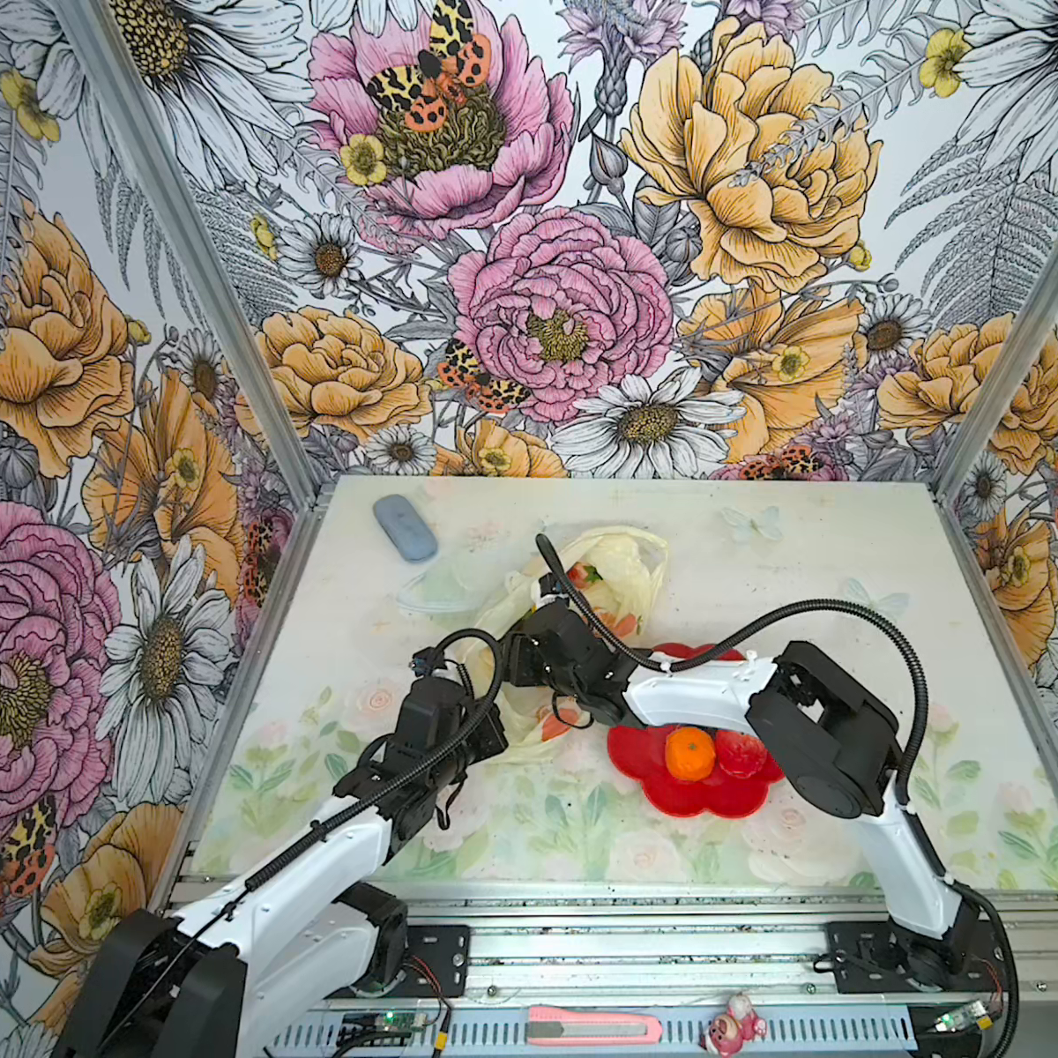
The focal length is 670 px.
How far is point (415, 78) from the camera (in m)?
0.789
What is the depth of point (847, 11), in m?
0.746
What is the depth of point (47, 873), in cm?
68.7
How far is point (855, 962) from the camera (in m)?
0.746
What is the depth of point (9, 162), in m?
0.643
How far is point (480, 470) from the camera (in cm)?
126.2
